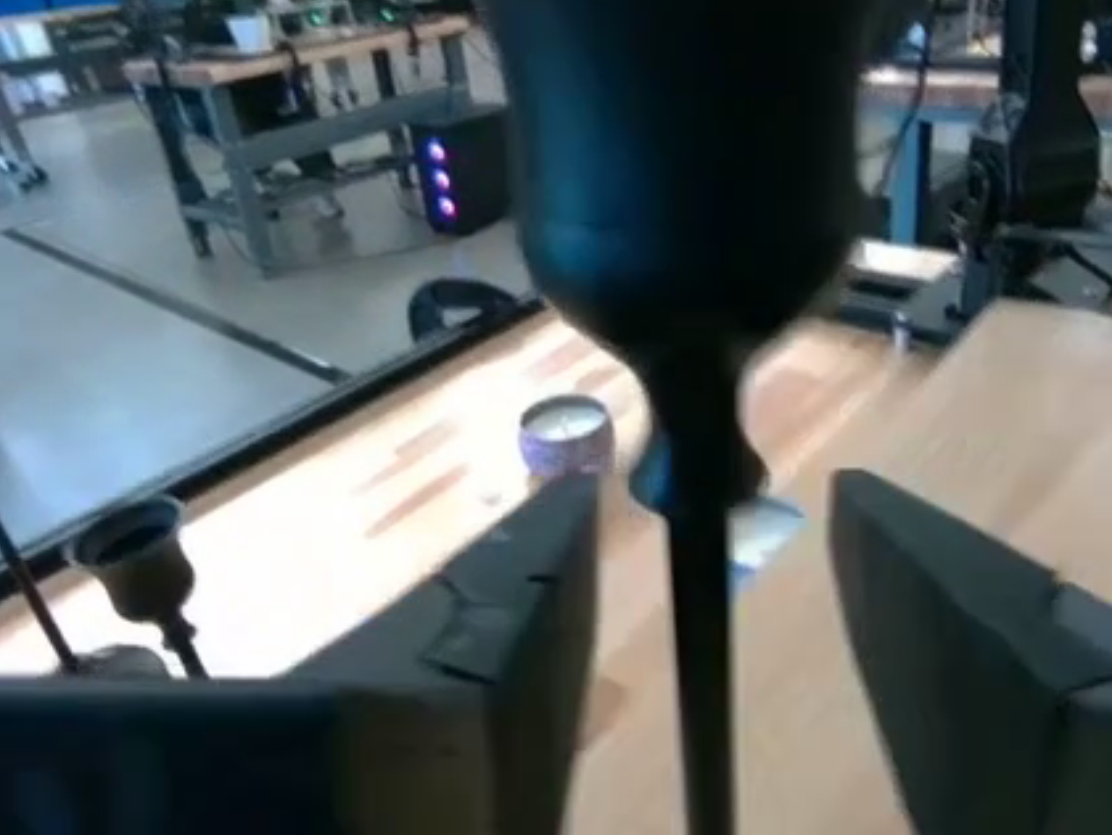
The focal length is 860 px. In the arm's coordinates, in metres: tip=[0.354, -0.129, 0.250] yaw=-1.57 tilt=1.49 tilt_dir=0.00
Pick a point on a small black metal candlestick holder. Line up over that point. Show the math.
Small black metal candlestick holder: pixel (128, 548)
Where the gripper would land: below the picture
Offset right in the picture ≈ -0.168 m
Offset up in the picture ≈ 0.123 m
Picture right, in the arm's axes = (cos(yaw), sin(yaw)) = (cos(-1.57), sin(-1.57)) = (0.001, -1.000)
Picture up, in the arm's axes = (-sin(yaw), cos(yaw)) = (1.000, 0.001)
Move = offset right × picture right + offset up × picture up = -0.168 × (0.001, -1.000) + 0.123 × (1.000, 0.001) = (0.123, 0.168) m
Goal = tip + move = (0.354, -0.129) + (0.123, 0.168) = (0.477, 0.039) m
Distance to move = √(0.123² + 0.168²) = 0.208 m
Lined up before the move (within 0.02 m)? 0.208 ≥ 0.02, so no
